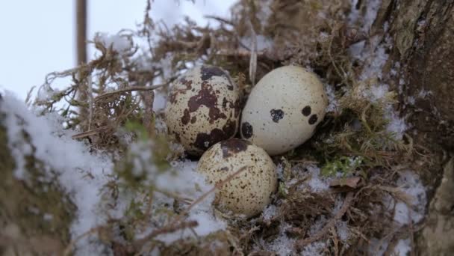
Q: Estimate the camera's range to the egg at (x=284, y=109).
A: Approximately 20.1 cm
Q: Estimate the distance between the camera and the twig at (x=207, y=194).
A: Approximately 17.0 cm
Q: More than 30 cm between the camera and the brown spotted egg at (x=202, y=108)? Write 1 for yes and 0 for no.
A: 0
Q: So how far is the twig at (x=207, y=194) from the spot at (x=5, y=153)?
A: Approximately 5.8 cm
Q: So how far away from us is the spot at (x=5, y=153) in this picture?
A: Approximately 14.6 cm
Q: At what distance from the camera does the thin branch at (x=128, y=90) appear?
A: Approximately 19.6 cm
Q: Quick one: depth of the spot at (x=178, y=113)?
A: Approximately 20.4 cm
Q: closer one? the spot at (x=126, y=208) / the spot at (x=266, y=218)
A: The spot at (x=126, y=208)
